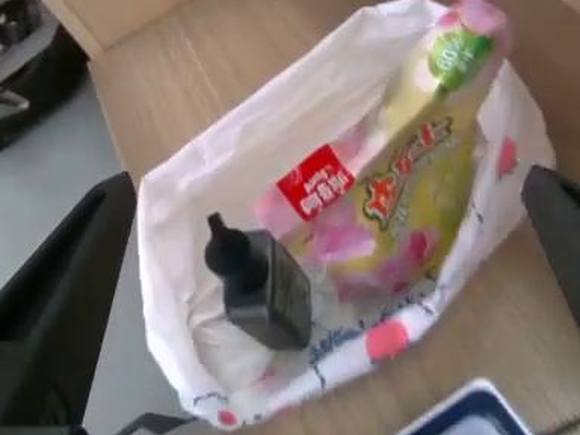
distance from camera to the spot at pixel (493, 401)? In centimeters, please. around 29.9 centimeters
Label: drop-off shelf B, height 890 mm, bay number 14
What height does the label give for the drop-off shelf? 890 mm
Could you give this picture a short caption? A gripper reaches toward an open plastic bag holding a dark bottle and a colourful package.
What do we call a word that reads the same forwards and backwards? A word that reads the same in both directions is called a palindrome.
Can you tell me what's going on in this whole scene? An open plastic bag sits on a wood-look surface with a small bottle and a shiny, brightly printed package inside. Dark gripper fingers show at the left and right edges, and part of a blue and white object is visible at the bottom.
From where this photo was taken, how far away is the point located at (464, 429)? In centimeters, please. around 29.5 centimeters
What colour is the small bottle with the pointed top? Black
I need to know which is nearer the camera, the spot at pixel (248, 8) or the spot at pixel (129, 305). the spot at pixel (248, 8)
